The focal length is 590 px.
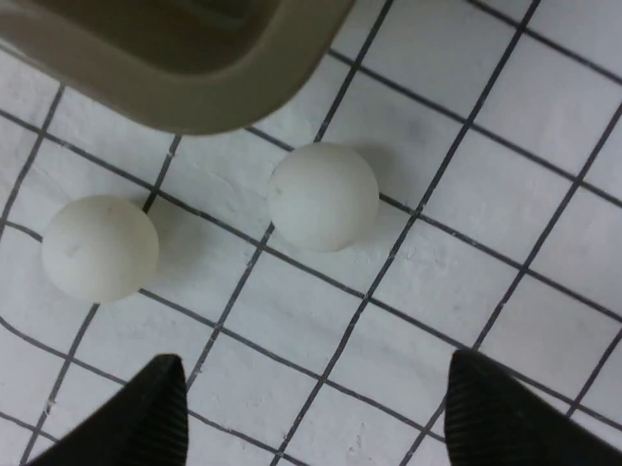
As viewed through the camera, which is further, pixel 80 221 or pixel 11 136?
pixel 11 136

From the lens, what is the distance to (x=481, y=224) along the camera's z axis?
0.233 m

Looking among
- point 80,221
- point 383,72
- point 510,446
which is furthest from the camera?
point 383,72

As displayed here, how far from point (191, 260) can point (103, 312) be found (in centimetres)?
4.3

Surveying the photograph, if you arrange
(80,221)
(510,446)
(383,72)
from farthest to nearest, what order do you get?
(383,72) > (80,221) > (510,446)

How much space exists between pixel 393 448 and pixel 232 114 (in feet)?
0.554

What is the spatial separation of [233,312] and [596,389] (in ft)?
0.497

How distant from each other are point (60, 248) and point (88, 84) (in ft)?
0.268

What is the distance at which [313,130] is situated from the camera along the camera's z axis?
22.8 centimetres

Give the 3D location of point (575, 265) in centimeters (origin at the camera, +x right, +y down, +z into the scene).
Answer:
(10.4, 1.3, 23.5)

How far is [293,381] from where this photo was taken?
0.799 ft

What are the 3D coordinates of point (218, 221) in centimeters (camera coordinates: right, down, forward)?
(-3.7, -0.5, 23.4)

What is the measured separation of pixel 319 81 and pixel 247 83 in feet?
0.294

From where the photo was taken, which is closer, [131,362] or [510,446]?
[510,446]

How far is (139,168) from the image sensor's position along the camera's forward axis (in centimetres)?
23.1

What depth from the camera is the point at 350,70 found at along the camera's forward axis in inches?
8.84

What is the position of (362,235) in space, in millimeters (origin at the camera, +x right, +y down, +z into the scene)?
(19, 1, 214)

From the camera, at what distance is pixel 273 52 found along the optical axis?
139 mm

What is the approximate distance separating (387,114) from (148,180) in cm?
9.7

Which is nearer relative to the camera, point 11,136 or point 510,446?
point 510,446

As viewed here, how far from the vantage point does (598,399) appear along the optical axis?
244mm

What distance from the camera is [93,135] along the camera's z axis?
0.229m

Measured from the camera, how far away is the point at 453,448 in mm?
112
